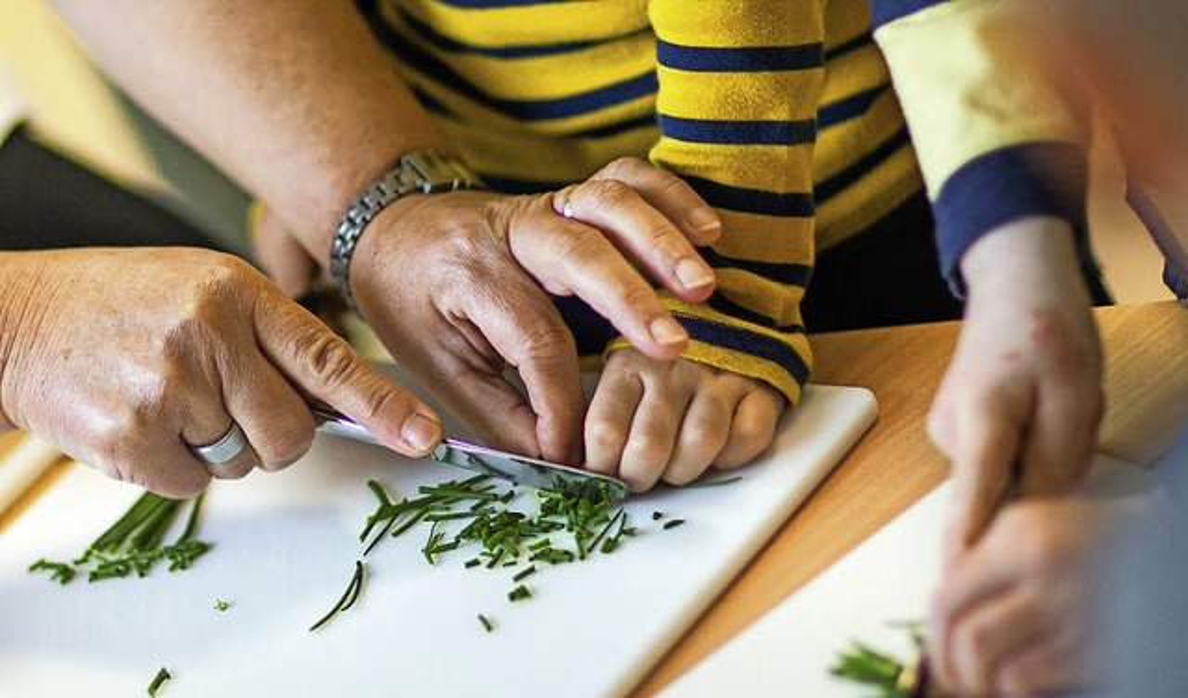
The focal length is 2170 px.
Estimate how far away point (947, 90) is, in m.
0.541
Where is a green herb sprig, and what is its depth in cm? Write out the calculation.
Pixel: (136, 542)
Opposite edges: (30, 570), (197, 520)
Size in pixels = √((197 − 30)² + (570 − 520)²) = 174 px
Physical size ≈ 7.2 cm
Depth = focal length × physical size ÷ size in pixels = 2170 × 7.2 ÷ 174 = 89.8 cm
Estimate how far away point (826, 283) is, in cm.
81.3
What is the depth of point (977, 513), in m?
0.537
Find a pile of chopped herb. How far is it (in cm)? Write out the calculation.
Pixel: (503, 524)
Opposite edges: (370, 520), (633, 531)
Size in pixels = √((633 − 370)² + (531 − 520)²) = 263 px
Physical size ≈ 9.8 cm
Depth = focal length × physical size ÷ size in pixels = 2170 × 9.8 ÷ 263 = 80.9 cm
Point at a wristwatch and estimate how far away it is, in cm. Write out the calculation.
Pixel: (388, 192)
Opposite edges: (331, 260), (448, 153)
Size in pixels = √((448 − 331)² + (260 − 153)²) = 159 px
Physical size ≈ 7.0 cm
Depth = focal length × physical size ÷ size in pixels = 2170 × 7.0 ÷ 159 = 95.5 cm
